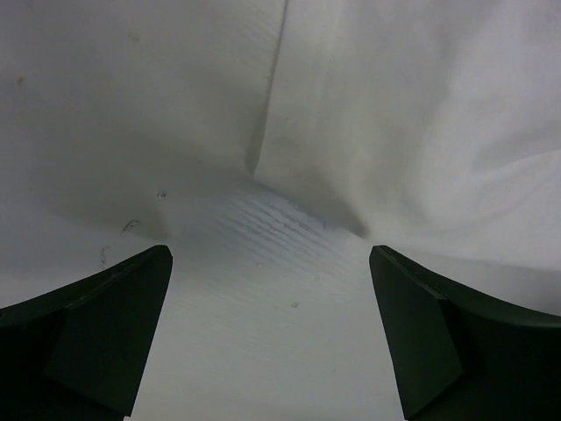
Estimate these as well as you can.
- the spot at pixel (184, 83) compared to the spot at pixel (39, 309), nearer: the spot at pixel (39, 309)
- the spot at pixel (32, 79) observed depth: 0.116 meters
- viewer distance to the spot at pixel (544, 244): 0.188 meters
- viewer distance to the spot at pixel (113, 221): 0.146 meters
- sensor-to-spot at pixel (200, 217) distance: 0.151 meters
